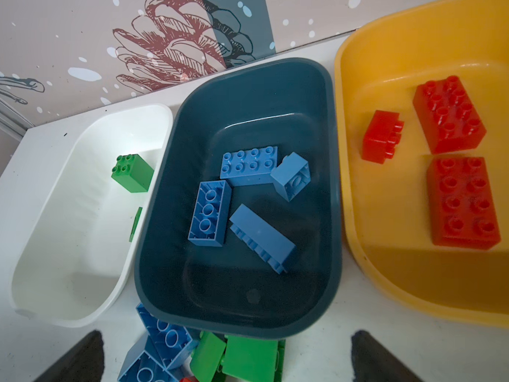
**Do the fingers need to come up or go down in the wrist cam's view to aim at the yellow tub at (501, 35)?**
up

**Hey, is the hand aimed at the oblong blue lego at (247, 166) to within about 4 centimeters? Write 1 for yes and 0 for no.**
1

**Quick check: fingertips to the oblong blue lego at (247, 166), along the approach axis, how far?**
around 19.4 centimeters

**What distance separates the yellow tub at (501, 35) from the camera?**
around 21.6 centimeters

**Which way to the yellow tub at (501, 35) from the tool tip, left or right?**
right

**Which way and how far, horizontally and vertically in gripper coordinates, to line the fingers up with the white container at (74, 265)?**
left 19.7 centimeters and down 12.9 centimeters

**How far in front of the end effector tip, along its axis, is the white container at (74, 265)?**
around 19.5 centimeters

